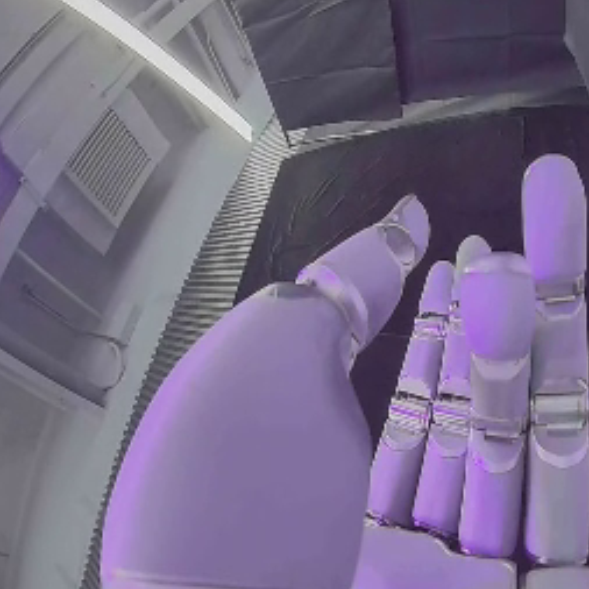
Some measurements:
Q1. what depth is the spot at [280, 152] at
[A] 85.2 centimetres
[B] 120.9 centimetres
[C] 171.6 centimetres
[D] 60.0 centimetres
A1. [C] 171.6 centimetres

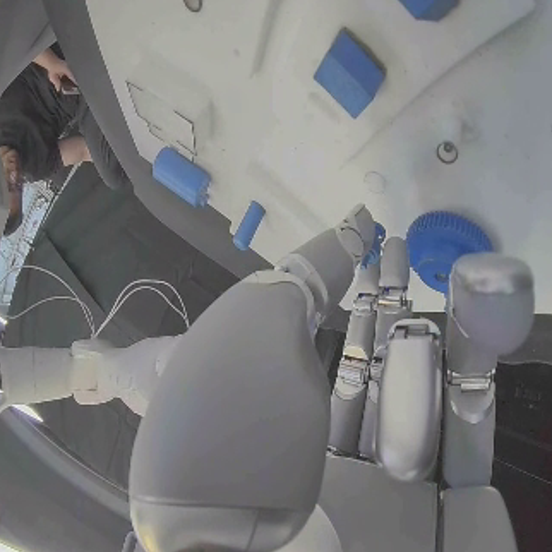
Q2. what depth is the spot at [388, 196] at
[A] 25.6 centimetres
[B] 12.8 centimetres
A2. [B] 12.8 centimetres

